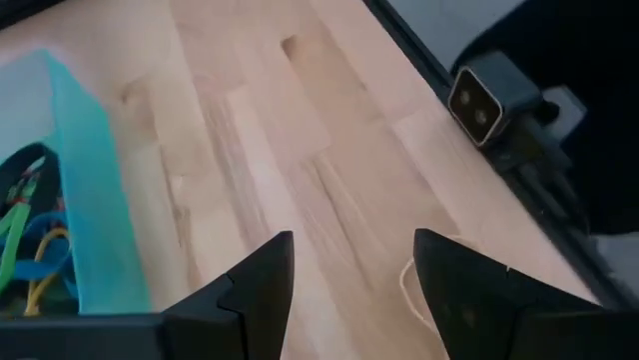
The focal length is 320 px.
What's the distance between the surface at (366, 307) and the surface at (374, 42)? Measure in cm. 22.5 centimetres.
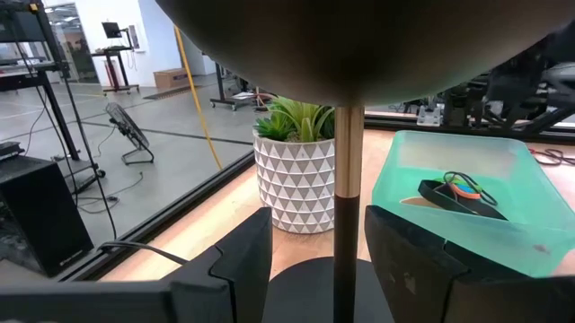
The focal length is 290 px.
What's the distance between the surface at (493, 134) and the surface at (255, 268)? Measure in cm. 76.8 centimetres.
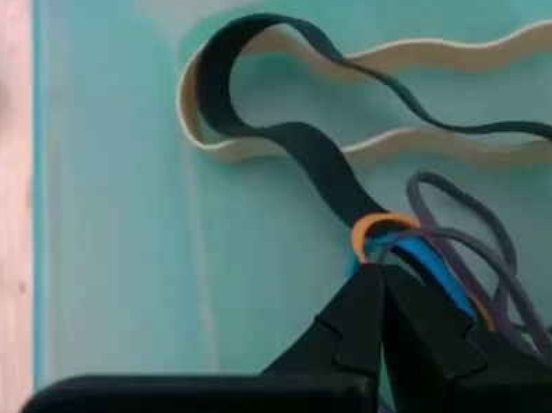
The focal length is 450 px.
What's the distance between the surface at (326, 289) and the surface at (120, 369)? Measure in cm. 7.4 centimetres.
